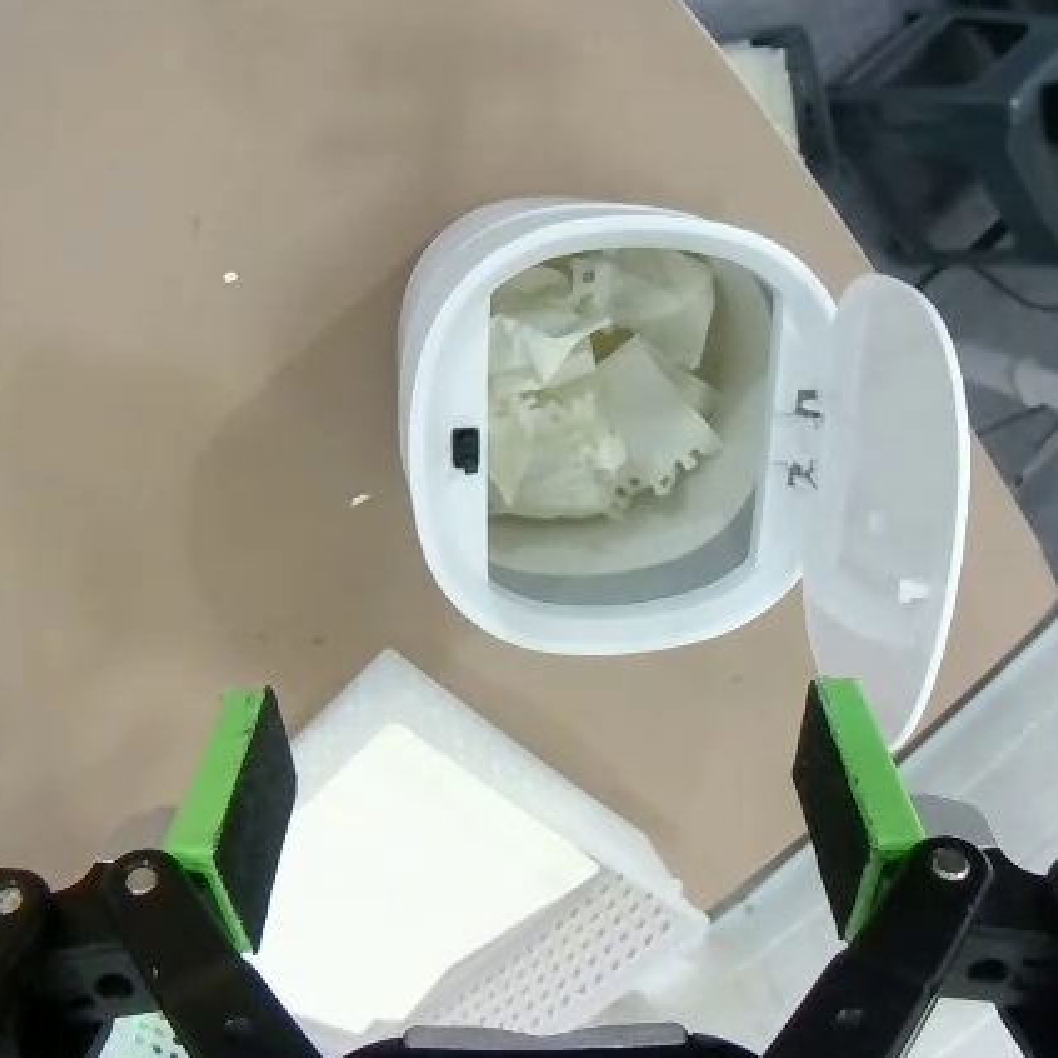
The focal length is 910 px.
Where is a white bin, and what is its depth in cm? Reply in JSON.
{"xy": [649, 571], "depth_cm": 32.3}
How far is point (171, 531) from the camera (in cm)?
36.2
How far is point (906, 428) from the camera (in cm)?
19.2
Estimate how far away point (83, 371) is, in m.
0.328
